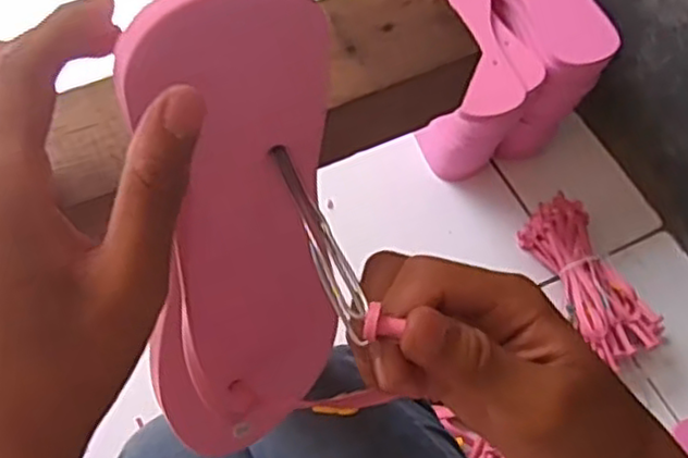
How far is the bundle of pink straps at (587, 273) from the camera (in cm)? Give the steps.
Edges: (538, 206), (642, 353)
Real size ≈ 21.0 cm
Size in pixels = √((642 - 538)² + (353 - 206)²) = 180 px
Focal length ≈ 720 px
Distance from the camera = focal length · real size / size in pixels = 720 · 21.0 / 180 = 84.0 cm
